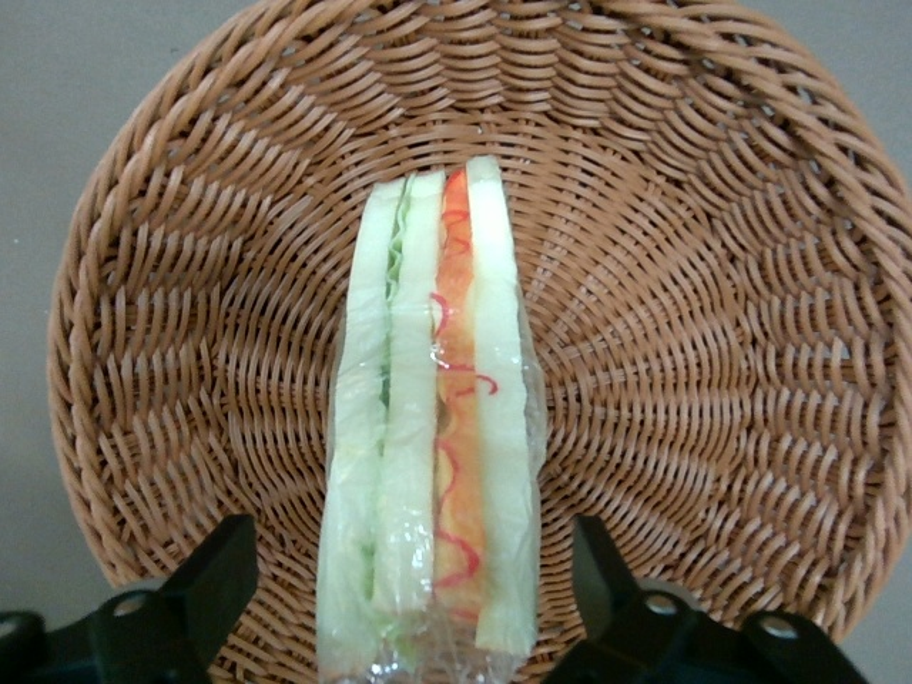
Q: What lateral direction should the gripper take to retreat from the basket located at (741, 285)?
[a] left
[b] right
A: [a]
Q: in this photo, which way does the basket located at (741, 285) have to slide to end up at the plastic-wrapped sandwich located at (432, 428): right or left?
[a] right
[b] left
A: [b]
Q: Measured from the plastic-wrapped sandwich located at (432, 428), is the basket located at (741, 285) up or down in the camera frame?
[a] down
[b] up
A: [b]
Q: Does a forward translation of 6 in leave the gripper's fingertips short of the point level with the basket located at (741, 285)?
[a] Yes
[b] No
A: [b]
Q: To be at the plastic-wrapped sandwich located at (432, 428), must the basket located at (741, 285) go farther from the camera or closer to it?
[a] closer
[b] farther
A: [a]
